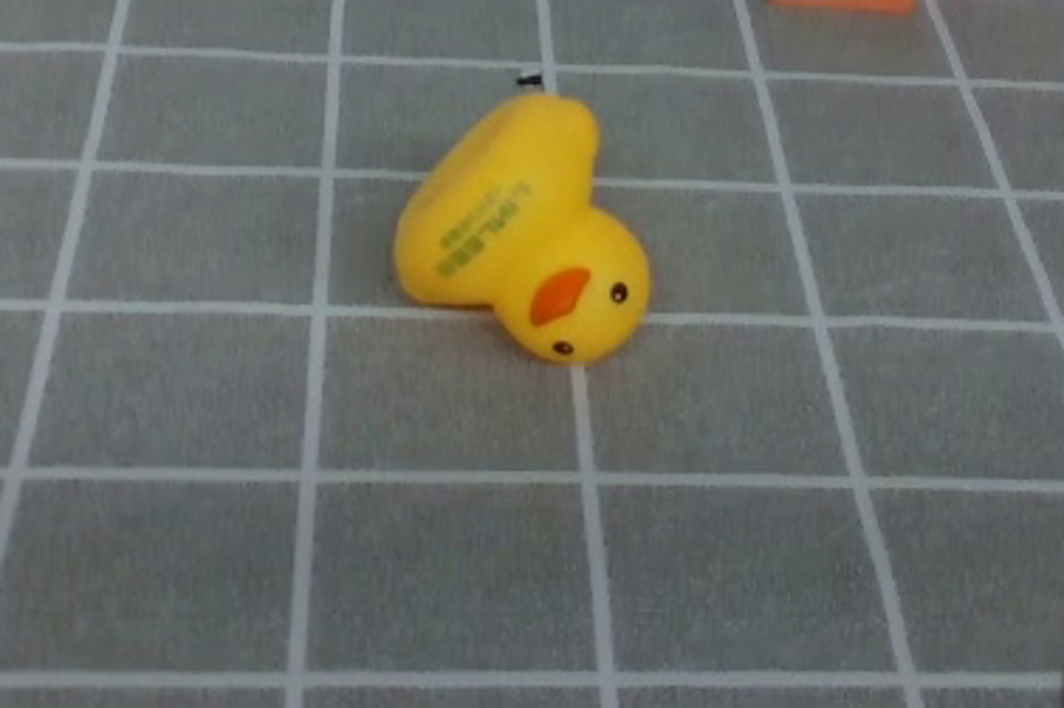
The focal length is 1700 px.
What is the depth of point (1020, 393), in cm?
32.8
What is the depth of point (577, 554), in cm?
29.1
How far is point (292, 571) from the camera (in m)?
0.28
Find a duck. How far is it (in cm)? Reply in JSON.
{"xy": [498, 232], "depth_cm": 30.4}
